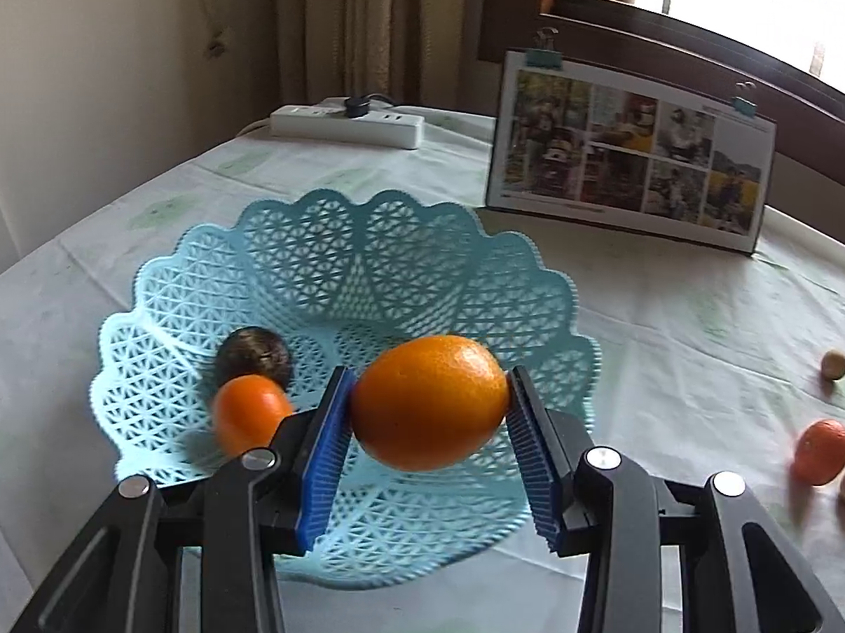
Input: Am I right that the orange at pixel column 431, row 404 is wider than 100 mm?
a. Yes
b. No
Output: b
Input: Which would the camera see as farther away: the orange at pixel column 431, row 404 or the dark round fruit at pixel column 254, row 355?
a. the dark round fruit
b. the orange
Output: a
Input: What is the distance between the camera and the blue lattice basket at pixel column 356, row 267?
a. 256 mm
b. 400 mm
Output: a
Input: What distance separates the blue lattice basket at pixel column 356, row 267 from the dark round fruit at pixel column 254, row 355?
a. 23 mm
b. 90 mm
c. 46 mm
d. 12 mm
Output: b
